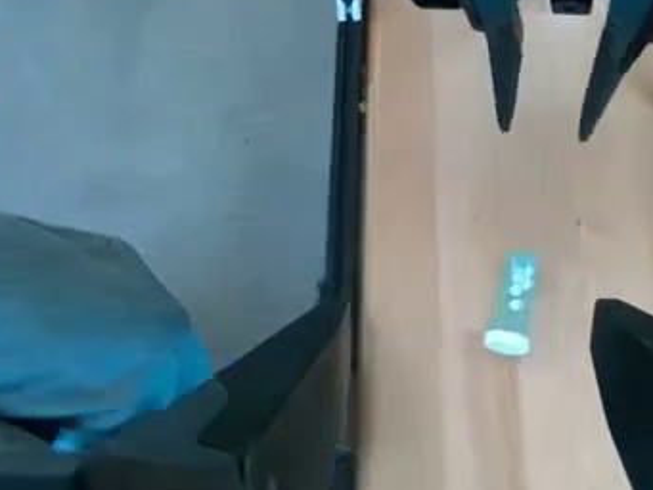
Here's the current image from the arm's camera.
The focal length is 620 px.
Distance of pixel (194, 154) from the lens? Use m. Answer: 1.26 m
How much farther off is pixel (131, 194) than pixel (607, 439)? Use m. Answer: 0.89 m
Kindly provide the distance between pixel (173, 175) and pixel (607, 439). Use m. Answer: 1.03 m
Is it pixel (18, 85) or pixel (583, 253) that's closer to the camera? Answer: pixel (583, 253)
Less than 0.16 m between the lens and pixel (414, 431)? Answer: no
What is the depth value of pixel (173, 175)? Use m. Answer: 1.24 m
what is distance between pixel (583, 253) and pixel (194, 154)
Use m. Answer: 0.97 m
